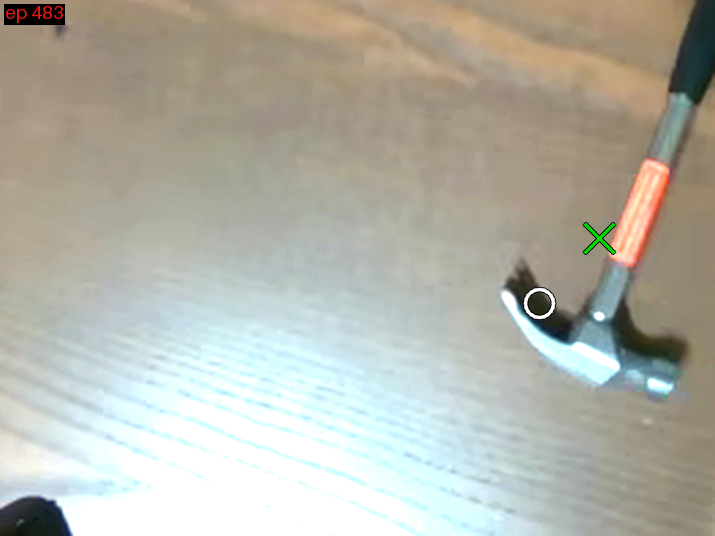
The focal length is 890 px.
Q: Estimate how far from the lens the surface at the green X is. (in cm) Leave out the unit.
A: 30.6
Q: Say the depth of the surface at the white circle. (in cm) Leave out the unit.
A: 31.2
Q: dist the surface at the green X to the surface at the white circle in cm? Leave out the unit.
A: 3.1
